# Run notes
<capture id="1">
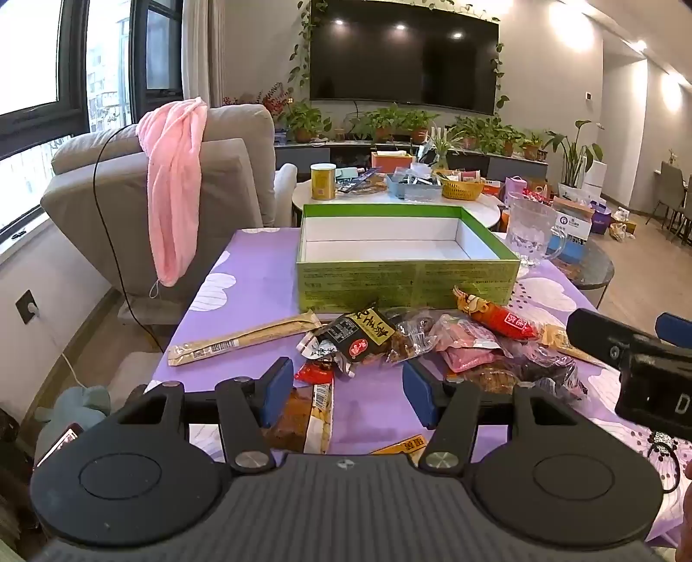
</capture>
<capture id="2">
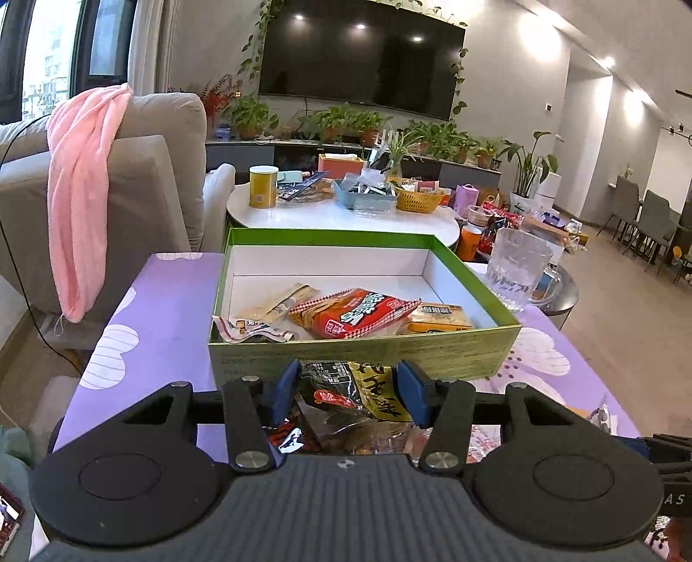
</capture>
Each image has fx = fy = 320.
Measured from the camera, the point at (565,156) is 3124 millimeters away.
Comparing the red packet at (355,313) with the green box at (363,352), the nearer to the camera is the green box.
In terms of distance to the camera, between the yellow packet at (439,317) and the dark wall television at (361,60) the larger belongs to the dark wall television.
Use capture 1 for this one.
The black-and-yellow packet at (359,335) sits 305 millimeters from the camera.
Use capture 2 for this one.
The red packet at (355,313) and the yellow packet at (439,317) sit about 92 millimeters from each other.
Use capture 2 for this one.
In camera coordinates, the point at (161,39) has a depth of 1481 millimeters.
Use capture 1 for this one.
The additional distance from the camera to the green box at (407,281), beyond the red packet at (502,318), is 75 millimeters.
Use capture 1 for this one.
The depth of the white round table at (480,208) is 1068 millimeters.
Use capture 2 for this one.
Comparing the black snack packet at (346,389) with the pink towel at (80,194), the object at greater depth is the pink towel.
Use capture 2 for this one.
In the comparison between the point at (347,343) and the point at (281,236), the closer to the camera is the point at (347,343).
